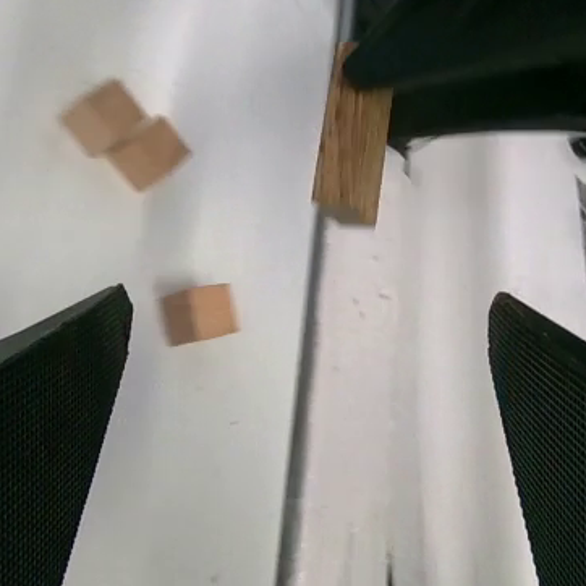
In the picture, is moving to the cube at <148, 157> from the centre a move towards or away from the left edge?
Towards
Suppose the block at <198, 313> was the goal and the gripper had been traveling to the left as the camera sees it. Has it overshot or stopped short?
Stopped short
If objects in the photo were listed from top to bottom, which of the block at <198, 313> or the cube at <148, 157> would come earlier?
The cube
